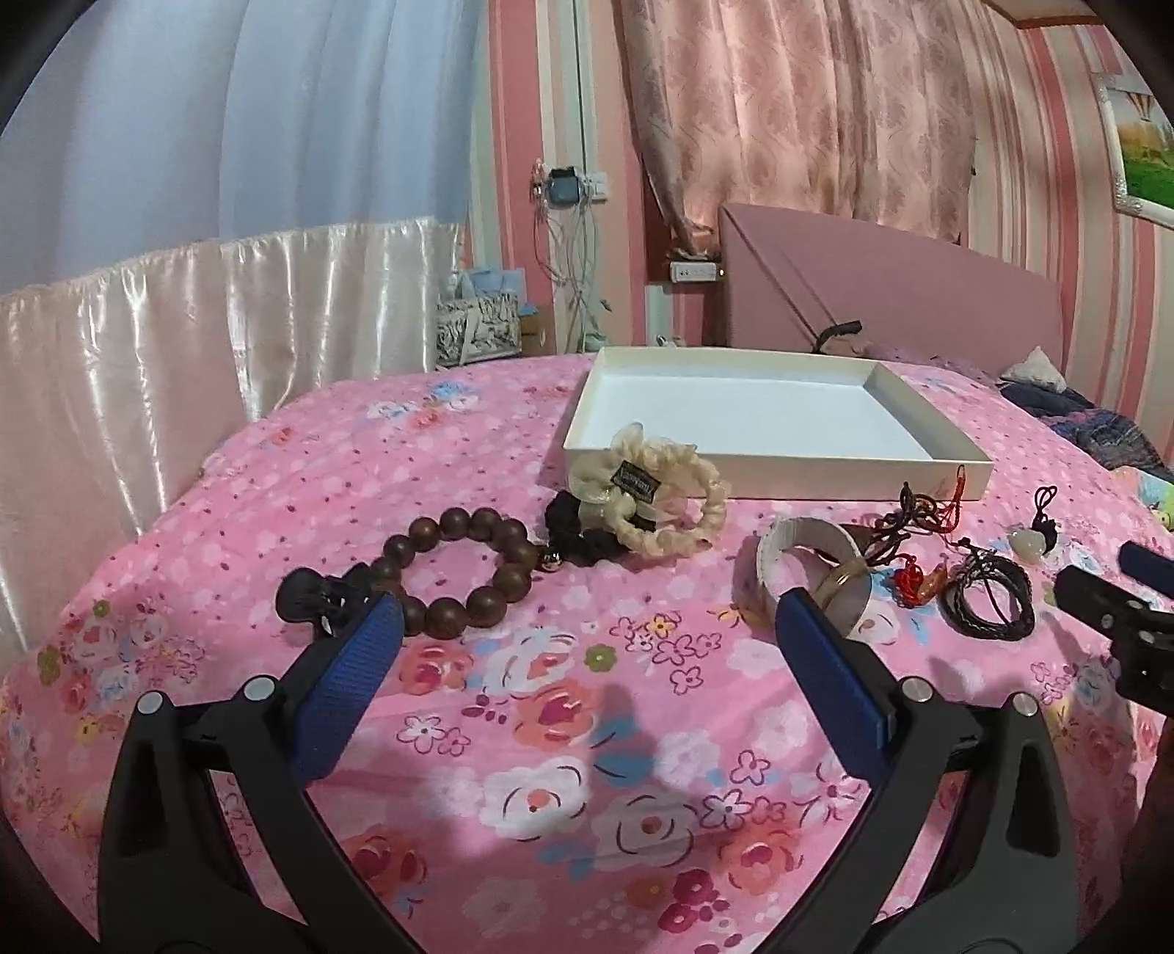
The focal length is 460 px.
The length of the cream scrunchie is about 9 cm.
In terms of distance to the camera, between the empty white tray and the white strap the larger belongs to the empty white tray.
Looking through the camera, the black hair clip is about 16 cm away.
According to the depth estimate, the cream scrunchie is 25 cm from the camera.
